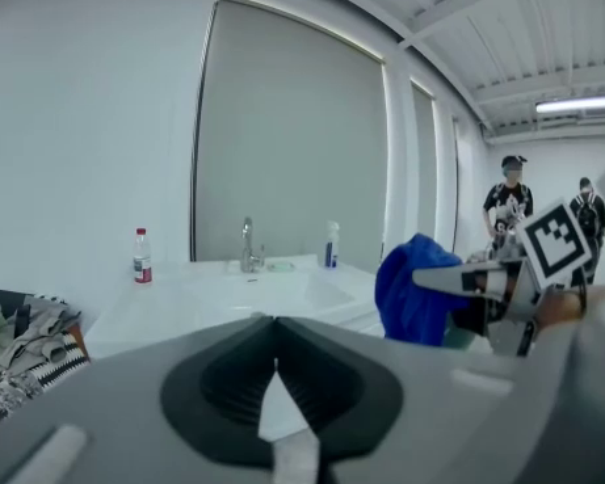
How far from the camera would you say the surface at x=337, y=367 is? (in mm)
I'd say 70 mm.

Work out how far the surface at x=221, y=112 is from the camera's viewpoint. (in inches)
34.2 in.

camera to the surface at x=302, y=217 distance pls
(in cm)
About 124.9 cm from the camera.

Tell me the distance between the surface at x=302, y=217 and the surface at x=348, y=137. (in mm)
They're about 702 mm apart.

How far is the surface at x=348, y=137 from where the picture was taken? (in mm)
1333 mm from the camera.

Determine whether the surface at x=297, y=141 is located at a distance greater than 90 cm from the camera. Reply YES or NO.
YES

